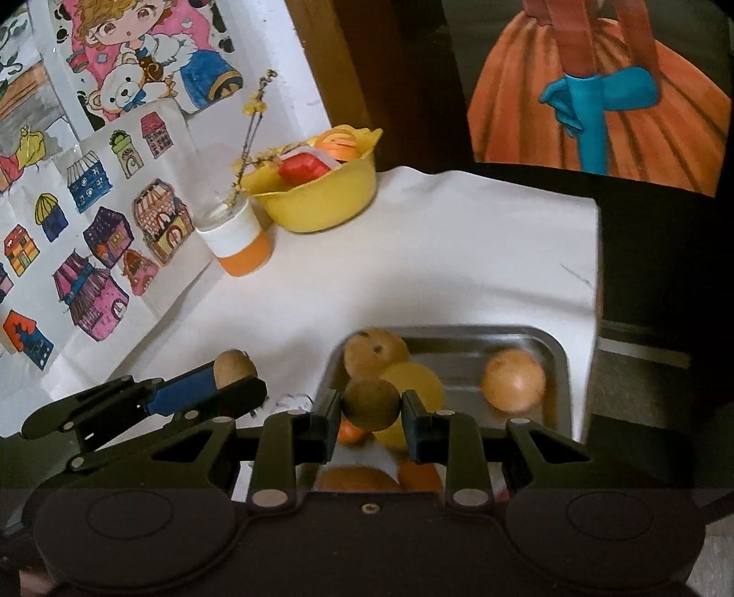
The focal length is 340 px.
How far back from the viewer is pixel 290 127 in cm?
54.5

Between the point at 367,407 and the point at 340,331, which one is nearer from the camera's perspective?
the point at 367,407

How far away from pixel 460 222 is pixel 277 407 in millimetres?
311

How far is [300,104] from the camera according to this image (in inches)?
20.68

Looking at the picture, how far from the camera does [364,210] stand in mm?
500

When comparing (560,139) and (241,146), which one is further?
(560,139)

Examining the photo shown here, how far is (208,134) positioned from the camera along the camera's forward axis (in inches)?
16.26

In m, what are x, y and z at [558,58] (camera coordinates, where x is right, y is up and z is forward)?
(0.349, 0.479, 0.426)

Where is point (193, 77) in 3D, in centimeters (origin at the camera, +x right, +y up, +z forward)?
(-25.3, 34.2, 35.4)

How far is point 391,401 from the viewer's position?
13.8cm

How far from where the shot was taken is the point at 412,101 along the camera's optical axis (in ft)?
1.962

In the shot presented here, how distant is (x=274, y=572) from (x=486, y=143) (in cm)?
78.9

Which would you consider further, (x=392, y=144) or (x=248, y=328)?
(x=392, y=144)

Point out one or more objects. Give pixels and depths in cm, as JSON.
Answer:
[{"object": "white-covered desk", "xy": [412, 256], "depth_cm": 39.8}, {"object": "metal tray", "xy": [558, 353], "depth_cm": 24.3}, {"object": "small brown fruit", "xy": [372, 404], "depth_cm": 13.7}]

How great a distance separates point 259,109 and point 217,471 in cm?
42.1

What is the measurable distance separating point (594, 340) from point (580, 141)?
526 millimetres

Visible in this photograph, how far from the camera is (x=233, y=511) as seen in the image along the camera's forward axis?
4.9 cm

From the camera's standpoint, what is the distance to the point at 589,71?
0.415 meters
